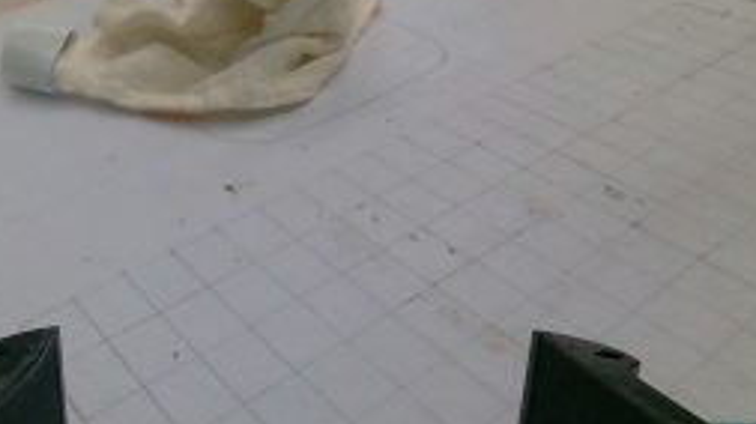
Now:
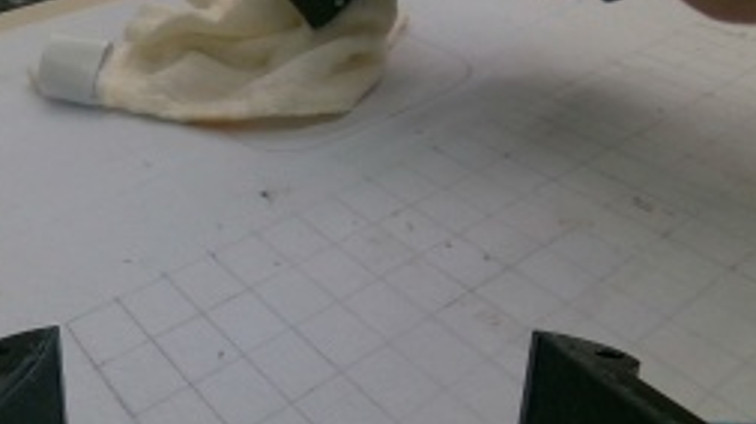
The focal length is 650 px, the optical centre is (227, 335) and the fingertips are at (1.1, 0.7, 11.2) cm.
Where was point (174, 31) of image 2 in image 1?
[136, 19]
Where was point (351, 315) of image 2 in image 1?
[309, 312]
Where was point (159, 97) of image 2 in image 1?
[117, 82]
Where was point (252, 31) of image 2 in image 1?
[209, 29]
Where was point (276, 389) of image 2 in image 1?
[229, 390]
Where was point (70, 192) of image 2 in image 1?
[30, 187]
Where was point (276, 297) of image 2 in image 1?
[234, 294]
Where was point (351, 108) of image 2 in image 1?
[318, 96]
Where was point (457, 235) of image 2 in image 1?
[422, 227]
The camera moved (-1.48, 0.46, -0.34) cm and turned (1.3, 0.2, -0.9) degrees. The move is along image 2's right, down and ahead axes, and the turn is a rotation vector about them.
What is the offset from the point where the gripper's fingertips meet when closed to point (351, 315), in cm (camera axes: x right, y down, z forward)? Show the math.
In image 1: (309, 312)
Lens distortion: small
Without the rotation = (309, 312) rotated by (-1.3, -0.2, 0.9) degrees = (307, 328)
Disparity in x = 307 − 351 = -44 px
Pixels from centre = 307 − 227 = 80 px
Depth = (focal length × move right − pixels from centre × move ahead) / disparity = (650 × (-1.48) − 80 × (-0.34)) / (-44) = (-962 − (-27.2)) / (-44) = -934.8 / (-44) = 21.2 cm
Right of the camera = (x − centre x) × depth / focal length = (351 − 227) × 21.2 / 650 = 4.0 cm
Down from the camera = (y − centre y) × depth / focal length = (315 − 335) × 21.2 / 650 = -0.7 cm
Offset = (right, down, depth) − fingertips = (4.0, -0.7, 21.2) − (1.1, 0.7, 11.2) = (2.9, -1.4, 10.0) cm
Would the fingertips close on that exact spot? no
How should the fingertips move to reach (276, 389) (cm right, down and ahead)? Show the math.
In image 1: (229, 390)
Lens distortion: small
Without the rotation = (229, 390) rotated by (-1.3, -0.2, 0.9) degrees = (226, 405)
Disparity in x = 226 − 276 = -50 px
Pixels from centre = 226 − 227 = -1 px
Depth = (focal length × move right − pixels from centre × move ahead) / disparity = (650 × (-1.48) − (-1) × (-0.34)) / (-50) = (-962 − 0.34) / (-50) = -962.34 / (-50) = 19.2 cm
Right of the camera = (x − centre x) × depth / focal length = (276 − 227) × 19.2 / 650 = 1.4 cm
Down from the camera = (y − centre y) × depth / focal length = (389 − 335) × 19.2 / 650 = 1.6 cm
Offset = (right, down, depth) − fingertips = (1.4, 1.6, 19.2) − (1.1, 0.7, 11.2) = (0.3, 0.9, 8.0) cm
Would the fingertips close on that exact spot? no
